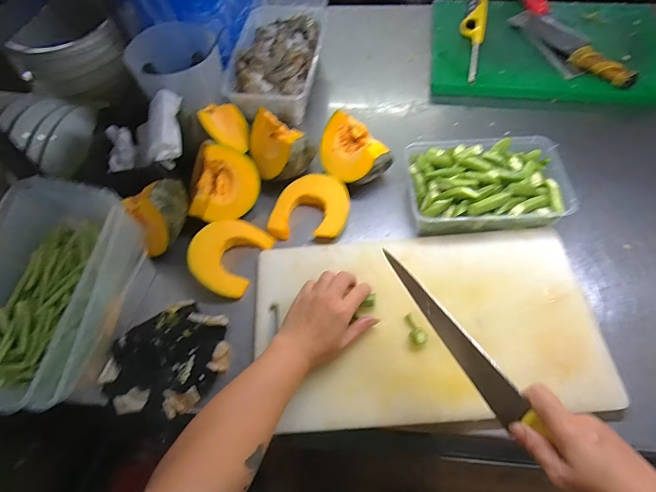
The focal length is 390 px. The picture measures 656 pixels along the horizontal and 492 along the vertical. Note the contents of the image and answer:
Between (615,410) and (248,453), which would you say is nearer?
(248,453)

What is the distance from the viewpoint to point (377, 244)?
1.871ft

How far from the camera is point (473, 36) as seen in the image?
0.815 m

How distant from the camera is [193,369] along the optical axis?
0.503 m

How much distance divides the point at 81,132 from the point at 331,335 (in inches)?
26.76

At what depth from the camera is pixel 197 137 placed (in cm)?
62.8

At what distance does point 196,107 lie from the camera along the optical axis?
27.12 inches

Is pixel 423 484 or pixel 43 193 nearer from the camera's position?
pixel 43 193

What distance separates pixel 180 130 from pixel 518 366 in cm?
59.0

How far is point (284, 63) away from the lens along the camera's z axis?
0.746 meters

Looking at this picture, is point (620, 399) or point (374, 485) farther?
point (374, 485)

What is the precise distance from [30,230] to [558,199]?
2.408 ft

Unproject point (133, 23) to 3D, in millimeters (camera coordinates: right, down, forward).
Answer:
(-405, -464, 817)

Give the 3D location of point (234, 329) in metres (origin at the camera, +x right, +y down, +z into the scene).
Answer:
(-0.129, 0.115, 0.540)

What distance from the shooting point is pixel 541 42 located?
0.790 metres

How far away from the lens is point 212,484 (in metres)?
0.291

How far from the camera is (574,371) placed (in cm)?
47.4

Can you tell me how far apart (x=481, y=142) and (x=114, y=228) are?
55.6cm

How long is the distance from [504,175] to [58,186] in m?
0.601

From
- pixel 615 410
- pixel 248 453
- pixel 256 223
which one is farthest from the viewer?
pixel 256 223

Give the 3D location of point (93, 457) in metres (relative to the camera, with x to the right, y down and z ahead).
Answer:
(-0.449, 0.404, 0.750)

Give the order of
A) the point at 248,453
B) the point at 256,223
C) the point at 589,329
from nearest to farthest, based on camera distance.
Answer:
1. the point at 248,453
2. the point at 589,329
3. the point at 256,223

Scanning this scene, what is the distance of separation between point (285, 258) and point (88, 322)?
10.12 inches
